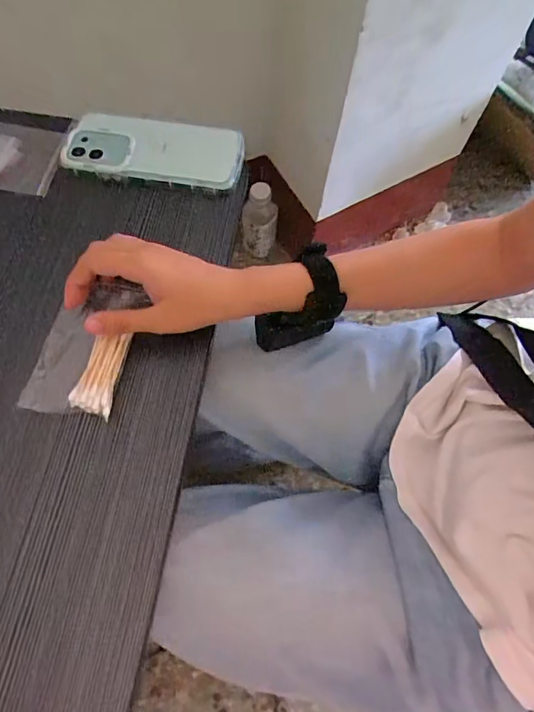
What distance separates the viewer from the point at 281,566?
349mm

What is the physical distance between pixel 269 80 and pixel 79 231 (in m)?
0.329

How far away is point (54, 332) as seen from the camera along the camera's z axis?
0.363 meters

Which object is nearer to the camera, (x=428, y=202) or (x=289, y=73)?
(x=289, y=73)

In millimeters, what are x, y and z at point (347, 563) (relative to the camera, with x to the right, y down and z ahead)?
(63, 162, 359)

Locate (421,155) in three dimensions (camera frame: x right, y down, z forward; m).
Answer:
(0.279, -0.362, 0.814)

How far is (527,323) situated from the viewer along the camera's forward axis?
464mm

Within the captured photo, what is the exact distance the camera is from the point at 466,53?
2.099 feet

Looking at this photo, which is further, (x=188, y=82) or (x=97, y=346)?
(x=188, y=82)

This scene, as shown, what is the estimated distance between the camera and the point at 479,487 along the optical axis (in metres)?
0.346

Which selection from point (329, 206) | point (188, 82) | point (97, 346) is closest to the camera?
point (97, 346)

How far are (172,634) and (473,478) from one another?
0.817 ft

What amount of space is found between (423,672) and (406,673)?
0.046 ft

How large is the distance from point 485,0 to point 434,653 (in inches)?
28.73

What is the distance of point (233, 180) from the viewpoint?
418 mm

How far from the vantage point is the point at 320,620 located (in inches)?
13.41

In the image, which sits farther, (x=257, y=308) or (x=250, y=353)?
(x=250, y=353)

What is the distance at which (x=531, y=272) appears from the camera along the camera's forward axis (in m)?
0.346

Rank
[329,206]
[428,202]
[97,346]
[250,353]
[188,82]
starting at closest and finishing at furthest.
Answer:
[97,346] < [250,353] < [188,82] < [329,206] < [428,202]

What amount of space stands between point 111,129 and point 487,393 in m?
0.408

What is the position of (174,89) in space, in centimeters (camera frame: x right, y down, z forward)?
(-12.1, -35.2, 59.1)

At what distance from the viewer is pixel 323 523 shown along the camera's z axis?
0.382m

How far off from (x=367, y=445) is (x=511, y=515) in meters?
0.133
